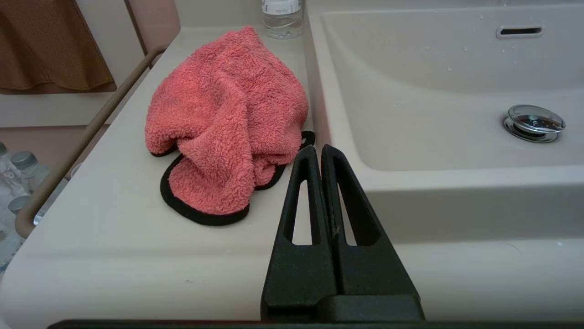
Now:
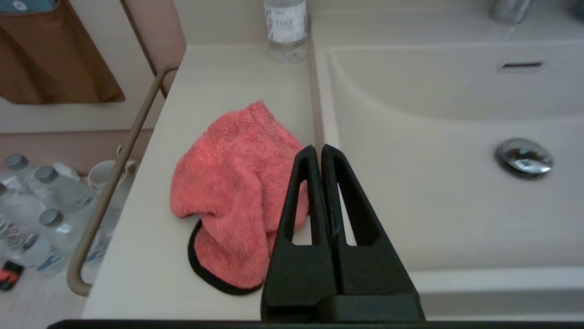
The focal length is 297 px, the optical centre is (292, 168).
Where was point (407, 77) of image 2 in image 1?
[404, 46]
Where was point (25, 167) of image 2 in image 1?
[3, 154]
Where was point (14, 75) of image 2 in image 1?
[1, 55]
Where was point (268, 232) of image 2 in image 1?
[254, 153]
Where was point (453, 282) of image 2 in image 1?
[476, 180]
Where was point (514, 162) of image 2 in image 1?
[523, 125]
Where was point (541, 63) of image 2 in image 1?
[539, 29]
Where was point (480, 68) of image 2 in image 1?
[478, 35]
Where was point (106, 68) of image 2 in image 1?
[98, 52]
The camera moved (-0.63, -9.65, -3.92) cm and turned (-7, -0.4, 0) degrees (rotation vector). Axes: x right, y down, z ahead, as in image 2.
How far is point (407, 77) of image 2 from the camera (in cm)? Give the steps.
Match in image 1: (404, 46)
Lens distortion: small
With the camera's turn undone = (404, 46) rotated by (7, 0.4, 0) degrees = (413, 1)
Parallax in y = 1 - 77 = -76 px
Pixels from centre = 1 - 168 = -167 px
Depth = (focal length * move down - pixels from centre * move ahead) / parallax = (297 * (-9.65) - (-167) * (-3.92)) / (-76) = (-2866.05 - 654.64) / (-76) = -3520.69 / (-76) = 46.3 cm
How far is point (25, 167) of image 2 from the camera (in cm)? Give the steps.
Match in image 1: (3, 154)
Lens distortion: small
With the camera's turn undone = (3, 154) rotated by (7, 0.4, 0) degrees = (3, 117)
Parallax in y = 117 - 167 = -50 px
Pixels from centre = 117 - 168 = -51 px
Depth = (focal length * move down - pixels from centre * move ahead) / parallax = (297 * (-9.65) - (-51) * (-3.92)) / (-50) = (-2866.05 - 199.92) / (-50) = -3065.97 / (-50) = 61.3 cm
